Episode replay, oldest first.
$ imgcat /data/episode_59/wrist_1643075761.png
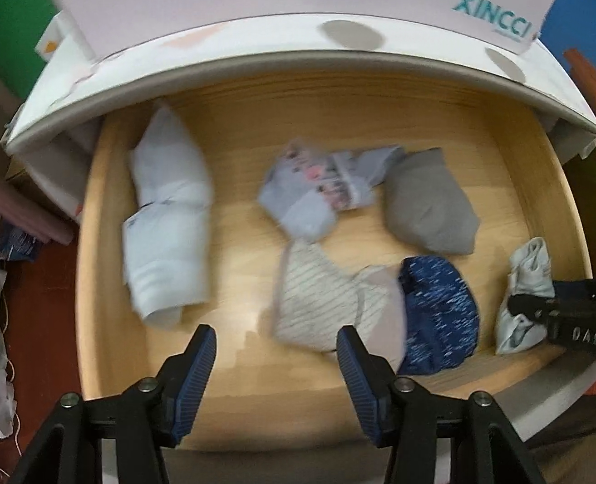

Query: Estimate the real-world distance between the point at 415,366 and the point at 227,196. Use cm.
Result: Estimated: 20 centimeters.
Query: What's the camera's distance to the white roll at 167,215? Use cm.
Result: Its depth is about 17 centimeters.
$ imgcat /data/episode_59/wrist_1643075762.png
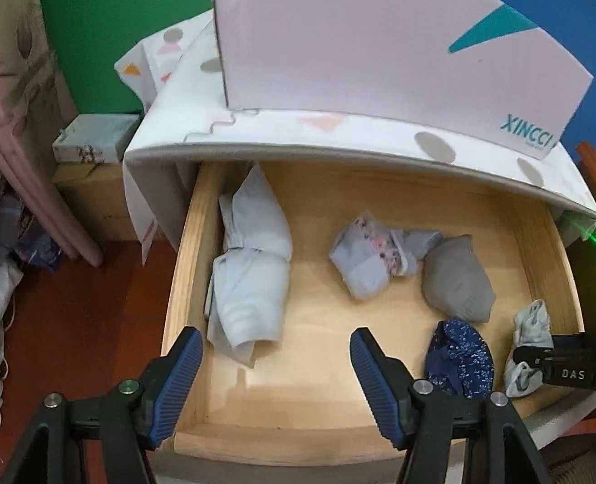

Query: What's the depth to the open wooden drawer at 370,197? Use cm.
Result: I'd estimate 33 centimeters.
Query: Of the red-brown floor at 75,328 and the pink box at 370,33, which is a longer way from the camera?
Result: My answer is the red-brown floor.
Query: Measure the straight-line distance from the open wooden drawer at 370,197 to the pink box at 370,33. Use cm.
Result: Just about 22 centimeters.
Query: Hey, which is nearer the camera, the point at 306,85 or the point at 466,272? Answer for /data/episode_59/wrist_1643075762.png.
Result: The point at 306,85 is in front.
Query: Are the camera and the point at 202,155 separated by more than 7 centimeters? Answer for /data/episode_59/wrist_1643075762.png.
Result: Yes
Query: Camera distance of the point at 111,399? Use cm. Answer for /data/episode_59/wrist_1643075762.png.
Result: Roughly 6 centimeters.
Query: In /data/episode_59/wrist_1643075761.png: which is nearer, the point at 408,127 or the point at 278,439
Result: It's the point at 278,439.
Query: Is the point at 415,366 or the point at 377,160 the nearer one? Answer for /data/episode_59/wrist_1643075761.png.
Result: The point at 415,366, I think.
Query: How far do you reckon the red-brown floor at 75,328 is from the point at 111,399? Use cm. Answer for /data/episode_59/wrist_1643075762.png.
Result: That's roughly 67 centimeters.
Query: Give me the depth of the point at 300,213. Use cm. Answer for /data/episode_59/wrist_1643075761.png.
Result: Roughly 19 centimeters from the viewpoint.
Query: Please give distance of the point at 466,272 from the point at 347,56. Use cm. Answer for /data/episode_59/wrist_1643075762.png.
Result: It comes to 22 centimeters.
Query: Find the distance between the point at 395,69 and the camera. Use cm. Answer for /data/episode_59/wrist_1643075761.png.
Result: The point at 395,69 sits about 11 centimeters away.
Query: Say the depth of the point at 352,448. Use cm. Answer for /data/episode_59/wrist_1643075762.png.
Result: Depth: 13 centimeters.
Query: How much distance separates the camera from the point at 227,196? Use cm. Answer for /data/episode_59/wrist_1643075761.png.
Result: Approximately 23 centimeters.
